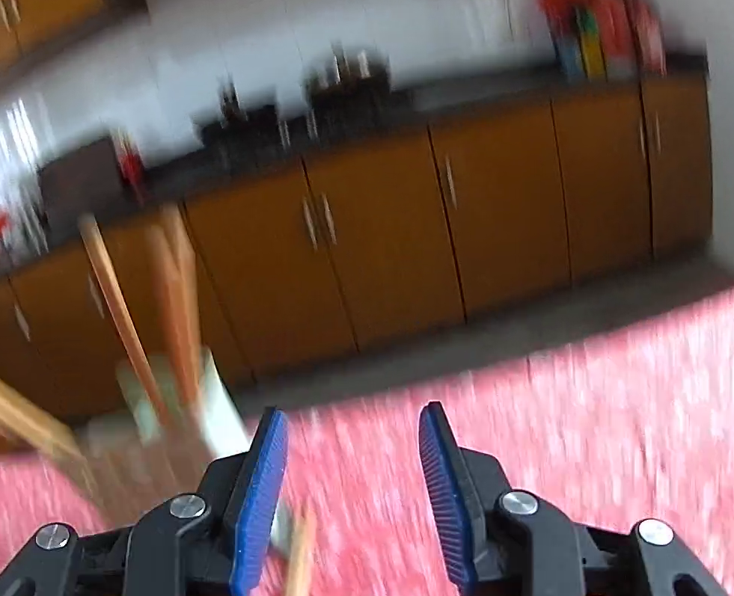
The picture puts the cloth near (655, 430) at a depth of 1.0 ft.
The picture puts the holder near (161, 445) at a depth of 0.8 ft.
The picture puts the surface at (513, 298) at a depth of 5.1 ft.
